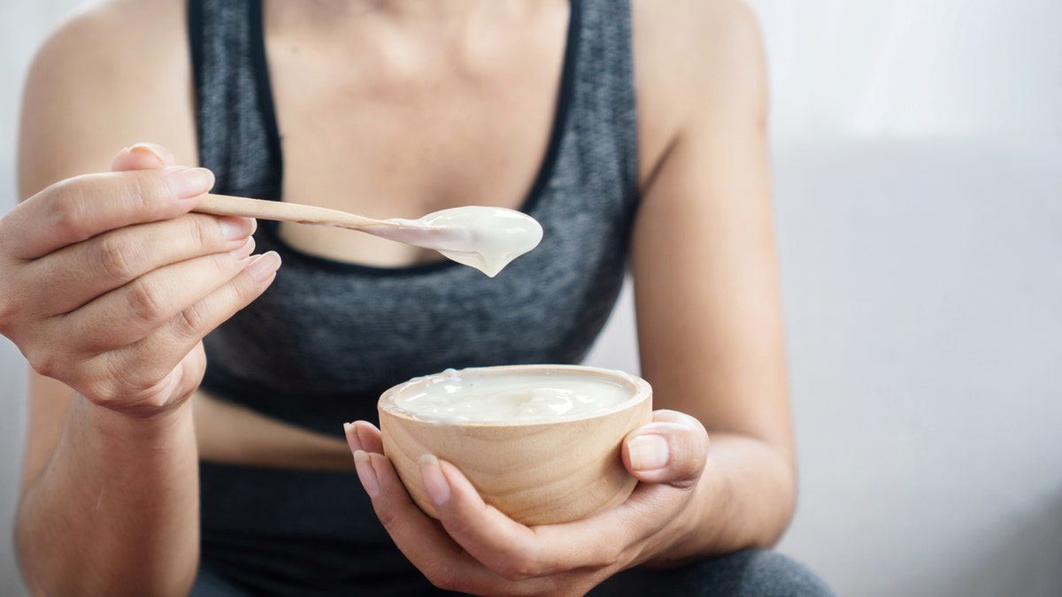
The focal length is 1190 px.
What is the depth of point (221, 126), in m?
0.664
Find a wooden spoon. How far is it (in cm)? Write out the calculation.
Pixel: (431, 230)
Edge pixels: (198, 204), (536, 242)
Size in the image = sqrt((536 - 198)**2 + (242 - 204)**2) = 340 px
Real size ~ 14.5 cm
Distance = focal length * real size / size in the image = 1190 * 14.5 / 340 = 50.8 cm
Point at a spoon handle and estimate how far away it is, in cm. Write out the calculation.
Pixel: (285, 211)
Edge pixels: (200, 203), (393, 225)
Size in the image = sqrt((393 - 200)**2 + (225 - 203)**2) = 194 px
Real size ~ 7.2 cm
Distance = focal length * real size / size in the image = 1190 * 7.2 / 194 = 44.2 cm
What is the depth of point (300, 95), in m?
0.691
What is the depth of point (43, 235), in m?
0.418
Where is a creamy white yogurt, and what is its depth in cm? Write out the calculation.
Pixel: (511, 397)
Edge pixels: (394, 400), (632, 393)
Size in the image = sqrt((632 - 394)**2 + (400 - 393)**2) = 238 px
Real size ~ 9.5 cm
Distance = focal length * real size / size in the image = 1190 * 9.5 / 238 = 47.5 cm
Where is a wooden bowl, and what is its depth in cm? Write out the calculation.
Pixel: (522, 447)
Edge pixels: (384, 441), (618, 454)
Size in the image = sqrt((618 - 384)**2 + (454 - 441)**2) = 234 px
Real size ~ 8.5 cm
Distance = focal length * real size / size in the image = 1190 * 8.5 / 234 = 43.2 cm
